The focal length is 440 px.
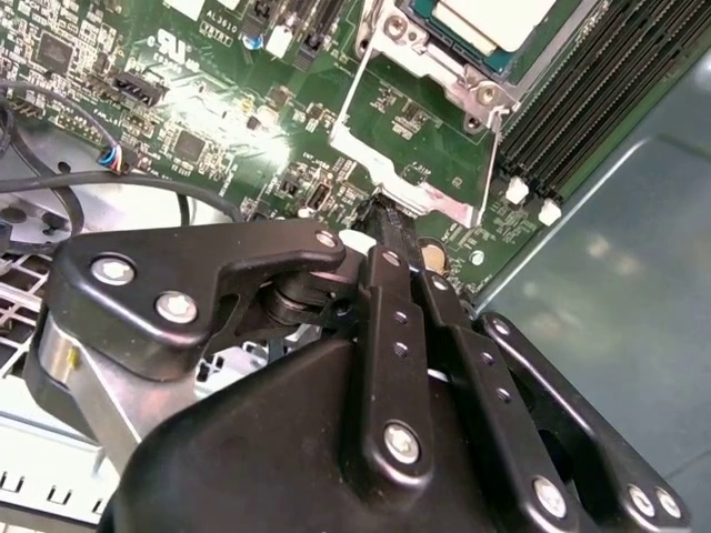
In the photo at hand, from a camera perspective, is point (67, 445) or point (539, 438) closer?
point (539, 438)

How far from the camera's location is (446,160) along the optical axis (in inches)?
7.95

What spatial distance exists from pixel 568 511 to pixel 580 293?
13.7 cm

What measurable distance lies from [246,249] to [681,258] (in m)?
0.149

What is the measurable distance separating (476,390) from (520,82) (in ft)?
0.479

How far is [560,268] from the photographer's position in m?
0.202

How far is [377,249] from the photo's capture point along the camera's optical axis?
132 millimetres

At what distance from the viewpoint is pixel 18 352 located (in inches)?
6.75

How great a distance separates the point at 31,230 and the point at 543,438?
0.247 metres

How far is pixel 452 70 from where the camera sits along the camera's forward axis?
17.6 cm

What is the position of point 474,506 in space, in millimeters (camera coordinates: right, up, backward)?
(19, -39, -69)

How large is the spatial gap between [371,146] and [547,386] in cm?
12.3

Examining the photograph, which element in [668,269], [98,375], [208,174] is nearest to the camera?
[98,375]

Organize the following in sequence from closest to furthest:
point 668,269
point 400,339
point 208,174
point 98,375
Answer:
point 98,375
point 400,339
point 668,269
point 208,174

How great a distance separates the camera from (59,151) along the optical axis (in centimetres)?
20.5

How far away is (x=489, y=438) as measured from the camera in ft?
0.253

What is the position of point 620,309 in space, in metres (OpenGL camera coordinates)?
(0.101, -0.018, -0.165)

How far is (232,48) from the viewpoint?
0.174 m

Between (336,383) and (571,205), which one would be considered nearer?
(336,383)

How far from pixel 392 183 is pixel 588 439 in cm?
12.9

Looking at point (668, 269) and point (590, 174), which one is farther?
point (590, 174)

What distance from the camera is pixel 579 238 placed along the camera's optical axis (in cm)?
20.0

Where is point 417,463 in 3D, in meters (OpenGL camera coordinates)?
(0.009, -0.029, -0.063)
